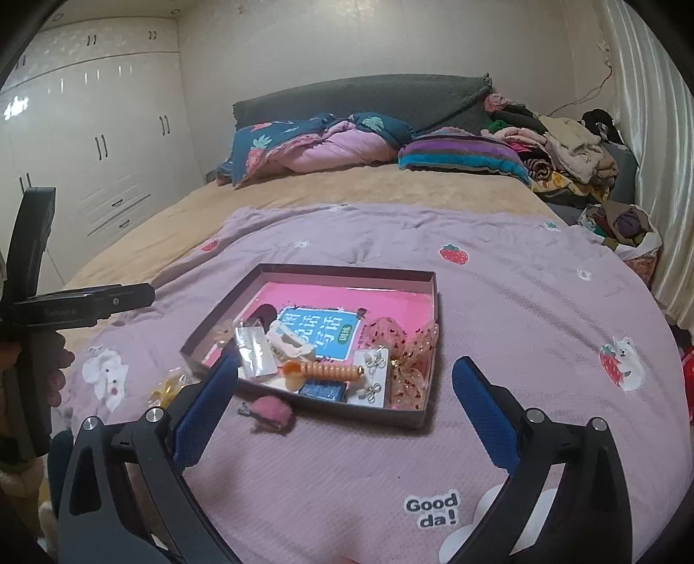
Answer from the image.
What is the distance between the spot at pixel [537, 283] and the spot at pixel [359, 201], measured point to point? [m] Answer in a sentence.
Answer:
A string stretched from the spot at pixel [537, 283] to the spot at pixel [359, 201] would measure 0.570 m.
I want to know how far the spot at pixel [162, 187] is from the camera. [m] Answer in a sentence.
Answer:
Looking through the camera, the spot at pixel [162, 187] is about 2.037 m away.
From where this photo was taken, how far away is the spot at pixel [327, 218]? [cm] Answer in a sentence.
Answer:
The spot at pixel [327, 218] has a depth from the camera of 66.6 cm.
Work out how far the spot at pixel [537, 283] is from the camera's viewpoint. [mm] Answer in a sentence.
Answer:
The spot at pixel [537, 283] appears at a camera distance of 360 mm.
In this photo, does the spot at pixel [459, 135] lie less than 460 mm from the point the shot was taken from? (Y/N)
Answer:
N
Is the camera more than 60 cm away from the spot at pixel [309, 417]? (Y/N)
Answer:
N
